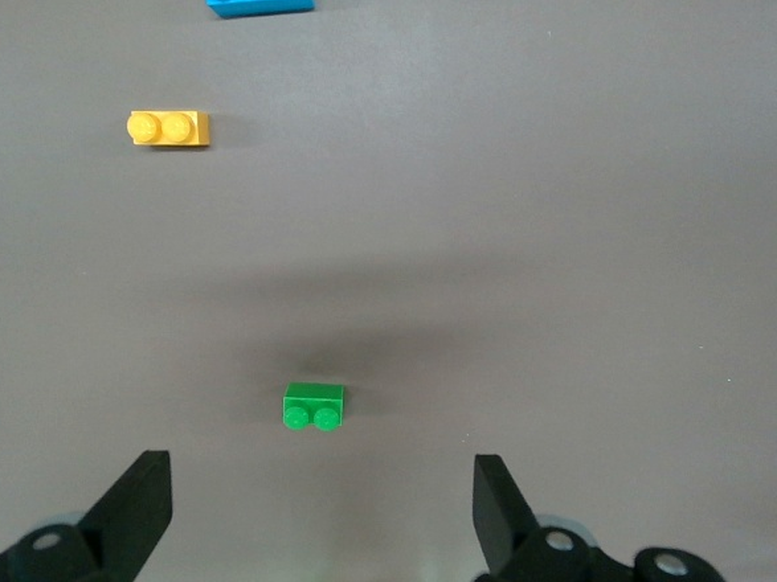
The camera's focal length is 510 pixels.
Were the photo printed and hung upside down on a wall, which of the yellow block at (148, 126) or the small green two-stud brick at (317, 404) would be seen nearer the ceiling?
the small green two-stud brick
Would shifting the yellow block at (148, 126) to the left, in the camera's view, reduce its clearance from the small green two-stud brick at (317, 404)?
no
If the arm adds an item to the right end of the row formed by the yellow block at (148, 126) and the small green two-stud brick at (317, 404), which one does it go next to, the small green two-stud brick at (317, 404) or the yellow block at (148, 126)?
the small green two-stud brick
